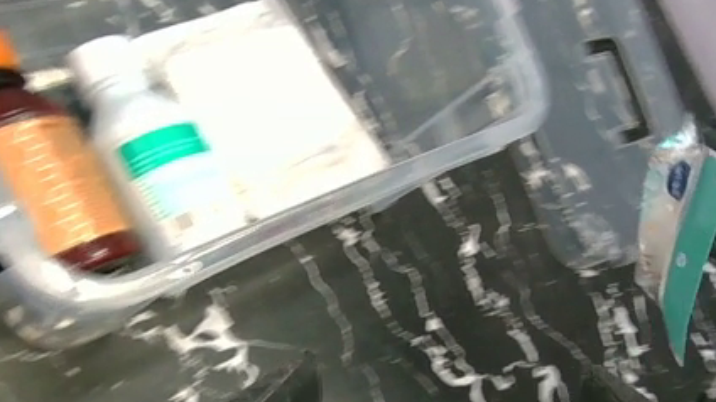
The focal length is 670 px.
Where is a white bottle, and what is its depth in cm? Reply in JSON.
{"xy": [156, 152], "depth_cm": 26.3}
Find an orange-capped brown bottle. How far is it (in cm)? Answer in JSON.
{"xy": [51, 169], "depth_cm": 23.9}
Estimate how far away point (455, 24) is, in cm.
30.9
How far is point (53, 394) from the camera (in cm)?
26.5
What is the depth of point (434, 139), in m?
0.345
